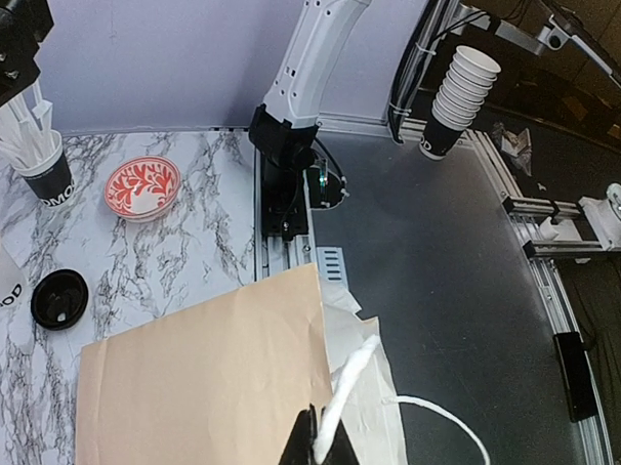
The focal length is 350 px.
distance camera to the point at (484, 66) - 51.0 cm
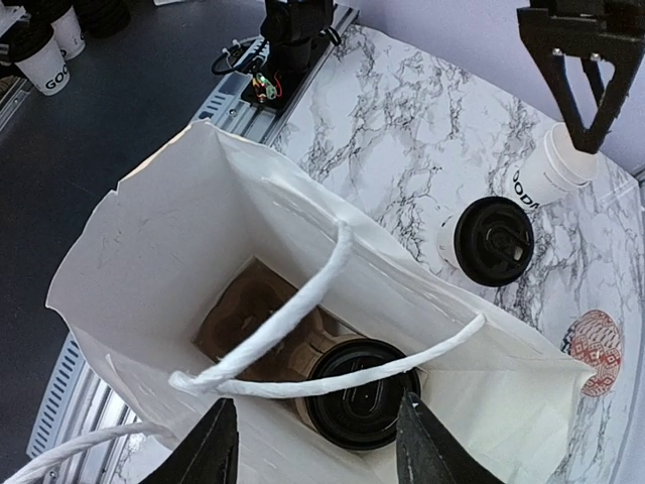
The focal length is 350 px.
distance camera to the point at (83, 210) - 39.8 cm
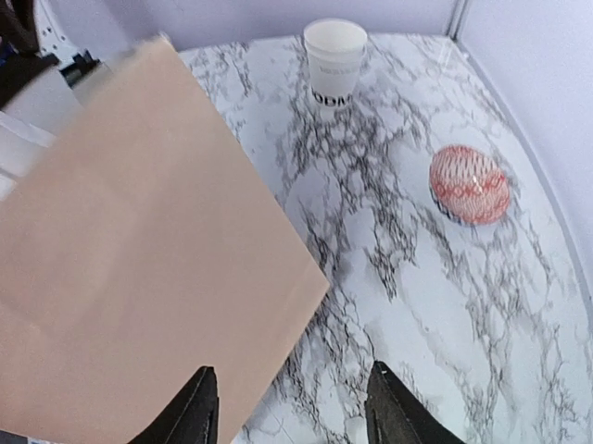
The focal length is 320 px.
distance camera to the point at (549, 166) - 42.3 cm
